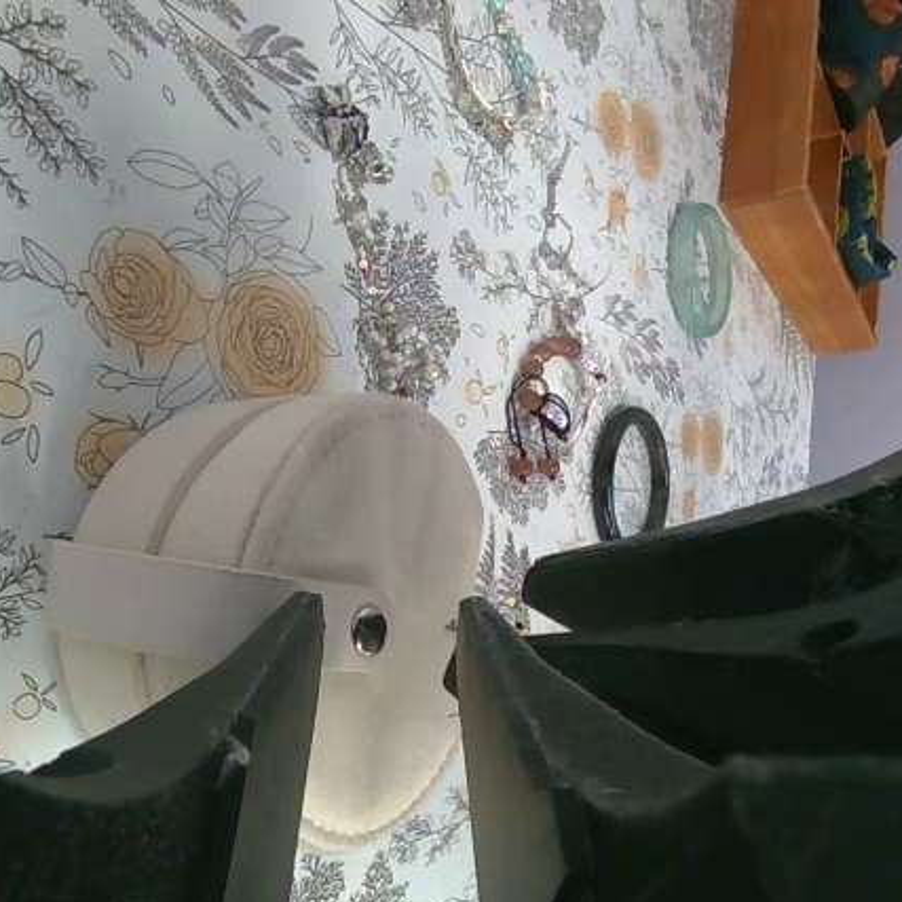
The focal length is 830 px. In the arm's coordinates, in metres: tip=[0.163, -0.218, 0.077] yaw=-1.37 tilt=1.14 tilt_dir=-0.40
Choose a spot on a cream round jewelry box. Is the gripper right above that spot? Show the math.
Cream round jewelry box: at (241, 505)
Spot straight below the gripper: (340, 616)
Offset right in the image ≈ -0.013 m
Offset up in the image ≈ 0.021 m
Image right, in the arm's axes = (cos(yaw), sin(yaw)) = (cos(-1.37), sin(-1.37)) = (0.199, -0.980)
Image up, in the arm's axes = (-sin(yaw), cos(yaw)) = (0.980, 0.199)
Move = offset right × image right + offset up × image up = -0.013 × (0.199, -0.980) + 0.021 × (0.980, 0.199) = (0.018, 0.017) m
New position = tip + move = (0.163, -0.218) + (0.018, 0.017) = (0.181, -0.201) m
Distance to move = √(0.018² + 0.017²) = 0.025 m
Lined up (within 0.02 m)? 0.025 ≥ 0.02, so no
